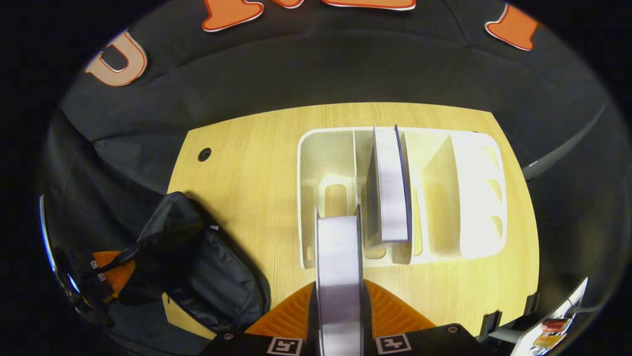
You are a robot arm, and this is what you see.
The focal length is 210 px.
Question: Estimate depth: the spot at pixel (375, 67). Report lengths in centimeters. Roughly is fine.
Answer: 36 centimetres

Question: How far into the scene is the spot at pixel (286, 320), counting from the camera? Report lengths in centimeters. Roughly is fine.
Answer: 8 centimetres

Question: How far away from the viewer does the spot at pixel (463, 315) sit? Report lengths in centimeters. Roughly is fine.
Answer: 26 centimetres

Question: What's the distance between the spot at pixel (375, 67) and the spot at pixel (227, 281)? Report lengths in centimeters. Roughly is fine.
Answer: 63 centimetres

